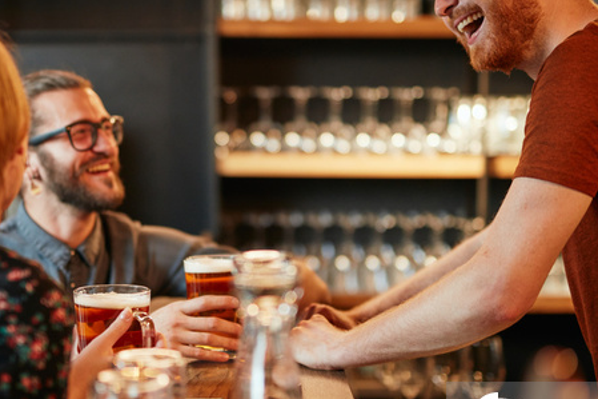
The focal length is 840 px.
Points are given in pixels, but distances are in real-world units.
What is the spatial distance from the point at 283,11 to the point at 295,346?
2075 mm

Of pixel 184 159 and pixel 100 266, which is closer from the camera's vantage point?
pixel 100 266

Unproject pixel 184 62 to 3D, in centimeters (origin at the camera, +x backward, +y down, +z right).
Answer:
(-350, -57, -48)

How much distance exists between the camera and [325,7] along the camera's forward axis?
323 cm

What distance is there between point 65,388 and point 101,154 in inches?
56.1

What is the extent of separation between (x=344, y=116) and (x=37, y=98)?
63.8 inches

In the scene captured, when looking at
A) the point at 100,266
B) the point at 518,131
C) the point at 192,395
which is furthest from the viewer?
the point at 518,131

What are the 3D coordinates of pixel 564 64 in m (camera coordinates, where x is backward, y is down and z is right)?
(-1.32, -0.21, 0.40)

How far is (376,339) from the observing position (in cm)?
128

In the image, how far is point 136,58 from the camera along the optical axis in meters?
3.47

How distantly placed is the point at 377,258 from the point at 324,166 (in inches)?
16.2

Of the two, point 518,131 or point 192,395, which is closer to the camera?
point 192,395

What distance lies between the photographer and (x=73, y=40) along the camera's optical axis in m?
3.46

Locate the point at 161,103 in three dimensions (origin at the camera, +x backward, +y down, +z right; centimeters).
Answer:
(-349, -40, -58)

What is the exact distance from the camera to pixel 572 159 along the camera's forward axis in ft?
4.10

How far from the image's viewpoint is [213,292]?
1.34 metres

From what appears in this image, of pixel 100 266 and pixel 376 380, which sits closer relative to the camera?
pixel 100 266

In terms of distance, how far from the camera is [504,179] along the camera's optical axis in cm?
330

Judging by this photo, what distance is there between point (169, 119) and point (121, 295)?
2.35 m

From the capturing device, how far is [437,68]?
11.9 feet

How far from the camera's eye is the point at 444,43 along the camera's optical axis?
3.59 metres

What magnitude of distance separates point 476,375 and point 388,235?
1.10 metres

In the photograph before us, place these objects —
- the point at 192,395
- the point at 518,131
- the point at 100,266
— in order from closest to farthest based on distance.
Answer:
the point at 192,395, the point at 100,266, the point at 518,131
